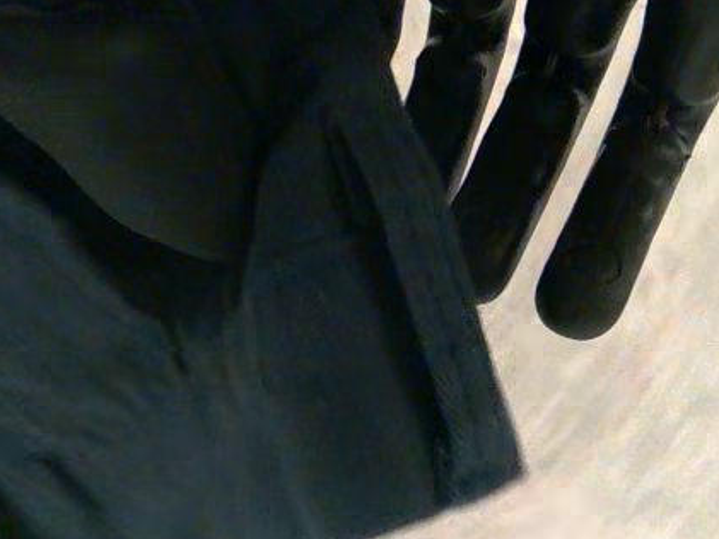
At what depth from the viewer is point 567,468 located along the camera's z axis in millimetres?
608

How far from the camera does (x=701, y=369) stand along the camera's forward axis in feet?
1.89

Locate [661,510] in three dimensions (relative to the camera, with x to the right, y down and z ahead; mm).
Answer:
(266, 213, 571)

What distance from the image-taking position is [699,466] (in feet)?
1.85

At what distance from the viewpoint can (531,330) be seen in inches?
25.23

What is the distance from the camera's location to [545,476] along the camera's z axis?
2.016 ft

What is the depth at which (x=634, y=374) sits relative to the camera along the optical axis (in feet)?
1.96

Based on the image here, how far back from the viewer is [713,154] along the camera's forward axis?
60.2 centimetres

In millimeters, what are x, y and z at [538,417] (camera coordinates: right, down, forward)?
(170, 140, 625)

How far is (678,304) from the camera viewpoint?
1.944 ft

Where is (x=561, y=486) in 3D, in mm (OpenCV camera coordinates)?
(187, 202, 607)

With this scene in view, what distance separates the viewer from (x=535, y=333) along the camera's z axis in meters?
0.64
